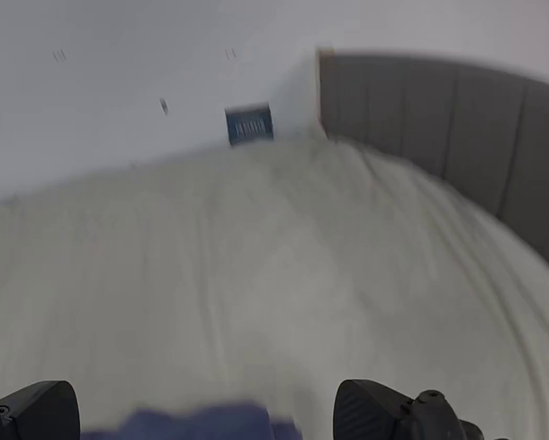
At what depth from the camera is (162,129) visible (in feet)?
3.364

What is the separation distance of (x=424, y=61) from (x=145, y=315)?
0.736 metres

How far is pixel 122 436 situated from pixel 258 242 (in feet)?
1.165

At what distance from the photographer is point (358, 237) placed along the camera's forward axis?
0.499 m

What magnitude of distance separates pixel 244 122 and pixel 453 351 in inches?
40.54

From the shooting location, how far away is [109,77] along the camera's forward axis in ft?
2.852

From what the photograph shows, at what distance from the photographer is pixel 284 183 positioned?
0.703 metres

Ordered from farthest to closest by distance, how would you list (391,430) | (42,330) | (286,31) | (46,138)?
(286,31) > (46,138) > (42,330) > (391,430)

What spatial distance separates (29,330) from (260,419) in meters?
0.363

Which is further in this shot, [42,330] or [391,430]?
[42,330]

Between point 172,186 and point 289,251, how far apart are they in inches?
16.23

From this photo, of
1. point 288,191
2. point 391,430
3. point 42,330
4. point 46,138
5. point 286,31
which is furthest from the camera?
point 286,31

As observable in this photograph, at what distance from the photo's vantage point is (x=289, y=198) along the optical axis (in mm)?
631

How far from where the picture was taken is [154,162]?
99.0 centimetres

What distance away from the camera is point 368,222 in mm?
535

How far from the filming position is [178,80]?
3.180ft

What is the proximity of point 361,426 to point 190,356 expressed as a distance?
0.278 m

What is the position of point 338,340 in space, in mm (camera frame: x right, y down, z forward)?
(81, 140, 335)

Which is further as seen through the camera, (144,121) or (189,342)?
(144,121)

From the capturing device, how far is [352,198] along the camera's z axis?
614 millimetres

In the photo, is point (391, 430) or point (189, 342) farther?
point (189, 342)

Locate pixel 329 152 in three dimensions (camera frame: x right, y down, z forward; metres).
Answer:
(0.167, -0.200, 0.877)

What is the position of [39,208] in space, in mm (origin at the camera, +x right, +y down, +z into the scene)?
(-695, -50, 700)
